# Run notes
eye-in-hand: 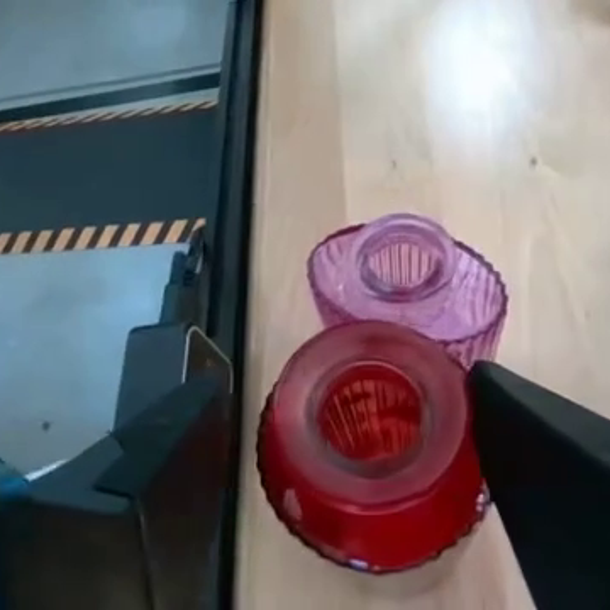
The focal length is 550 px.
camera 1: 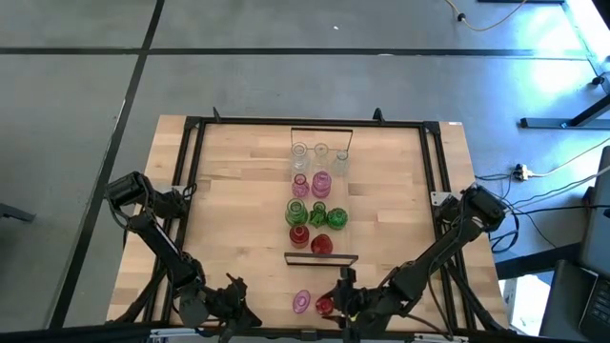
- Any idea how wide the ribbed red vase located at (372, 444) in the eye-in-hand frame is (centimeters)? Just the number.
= 3.6
